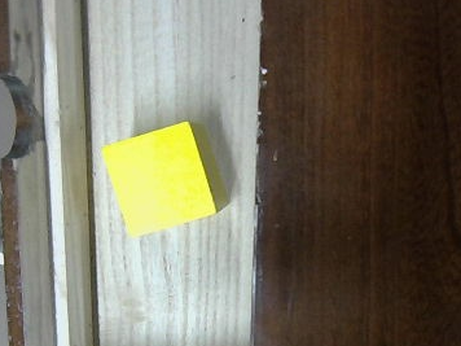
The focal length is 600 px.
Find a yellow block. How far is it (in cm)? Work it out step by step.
Pixel: (163, 171)
Endpoints: (151, 131), (179, 223)
Span in the image = sqrt((179 - 151)^2 + (223 - 131)^2) = 96 px
Physical span ≈ 4.9 cm
Distance from the camera = focal length * physical span / span in the image = 600 * 4.9 / 96 = 30.6 cm
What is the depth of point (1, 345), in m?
0.514
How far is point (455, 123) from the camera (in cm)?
27.4
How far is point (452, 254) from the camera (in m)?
0.284
